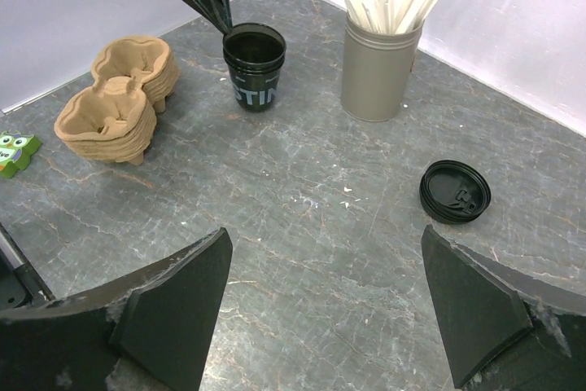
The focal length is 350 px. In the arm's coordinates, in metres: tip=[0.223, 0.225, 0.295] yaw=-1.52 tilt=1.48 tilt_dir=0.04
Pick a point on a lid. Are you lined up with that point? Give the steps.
Lid: at (454, 187)
Where the gripper would land if it went straight down: (319, 356)
Error right in the image: about 0.183 m
Error up in the image: about 0.211 m
Image right, in the arm's axes = (cos(yaw), sin(yaw)) = (cos(-1.52), sin(-1.52)) = (0.051, -0.999)
Image up, in the arm's axes = (-sin(yaw), cos(yaw)) = (0.999, 0.051)
Move = error right * image right + error up * image up = 0.183 * (0.051, -0.999) + 0.211 * (0.999, 0.051) = (0.220, -0.172) m
Target = tip + move = (0.223, 0.225) + (0.220, -0.172) = (0.443, 0.053) m
Length of the move = sqrt(0.220^2 + (-0.172)^2) = 0.279 m
Lined up (within 0.02 m)? 0.279 >= 0.02, so no
